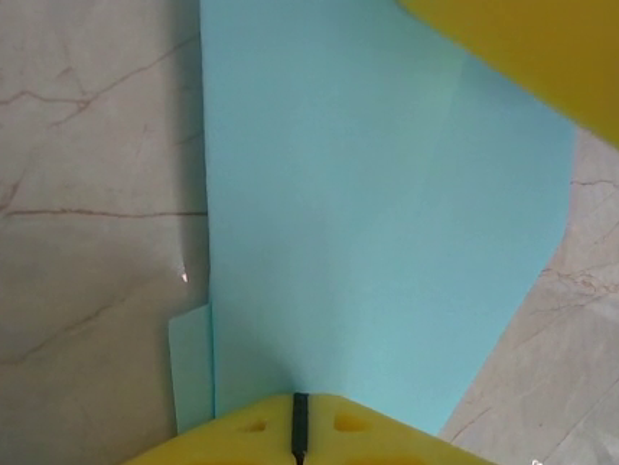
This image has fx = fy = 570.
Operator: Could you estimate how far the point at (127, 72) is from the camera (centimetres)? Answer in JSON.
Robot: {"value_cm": 6.4}
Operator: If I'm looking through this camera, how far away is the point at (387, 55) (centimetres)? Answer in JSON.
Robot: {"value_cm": 9.0}
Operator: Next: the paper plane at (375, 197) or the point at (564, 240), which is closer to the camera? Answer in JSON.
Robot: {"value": "paper plane at (375, 197)"}
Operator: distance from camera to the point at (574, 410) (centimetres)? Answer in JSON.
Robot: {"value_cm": 18.2}
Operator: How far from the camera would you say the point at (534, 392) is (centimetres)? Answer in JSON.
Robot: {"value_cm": 15.9}
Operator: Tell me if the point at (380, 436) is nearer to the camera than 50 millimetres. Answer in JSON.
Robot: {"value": false}
